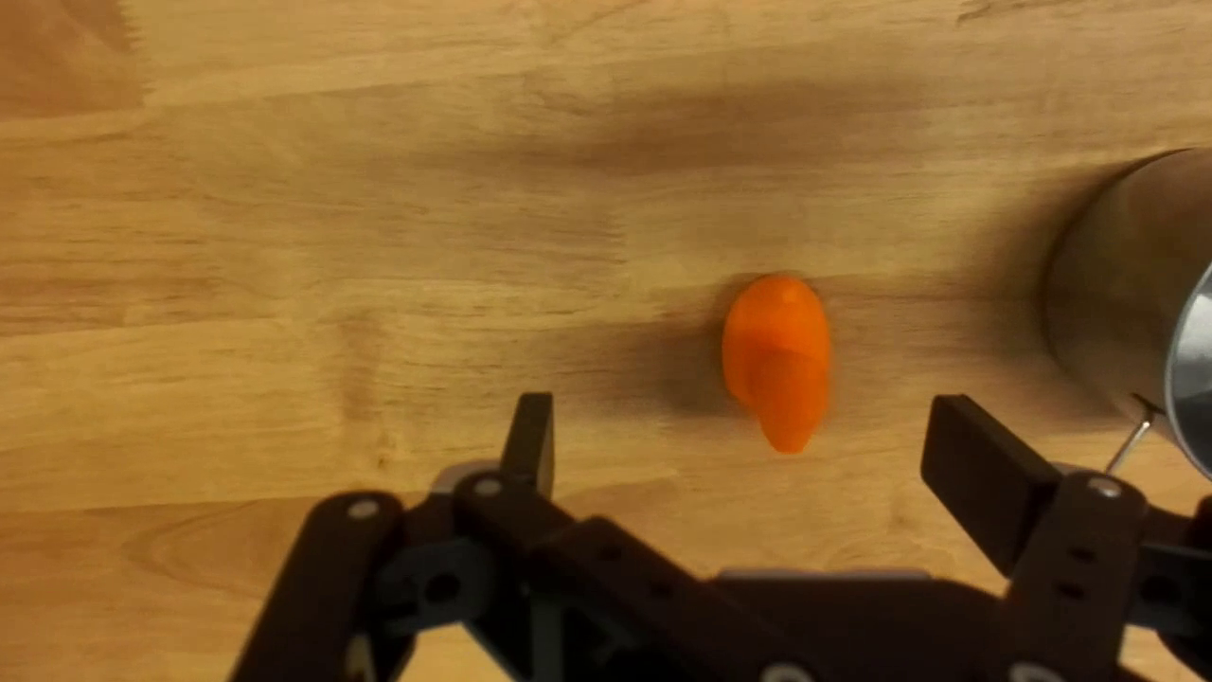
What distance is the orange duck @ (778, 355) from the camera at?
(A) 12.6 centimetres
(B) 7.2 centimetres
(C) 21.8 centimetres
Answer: (C) 21.8 centimetres
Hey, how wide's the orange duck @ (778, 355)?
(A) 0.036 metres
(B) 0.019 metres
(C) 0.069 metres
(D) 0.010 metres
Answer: (A) 0.036 metres
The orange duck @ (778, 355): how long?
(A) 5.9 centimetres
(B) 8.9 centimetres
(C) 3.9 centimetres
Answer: (A) 5.9 centimetres
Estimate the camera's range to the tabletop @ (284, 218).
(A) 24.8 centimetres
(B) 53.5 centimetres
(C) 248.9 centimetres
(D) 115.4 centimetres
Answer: (A) 24.8 centimetres
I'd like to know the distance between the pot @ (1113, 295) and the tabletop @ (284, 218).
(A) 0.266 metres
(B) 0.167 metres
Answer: (A) 0.266 metres
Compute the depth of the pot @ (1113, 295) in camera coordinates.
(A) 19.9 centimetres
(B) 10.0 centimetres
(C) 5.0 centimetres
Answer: (A) 19.9 centimetres
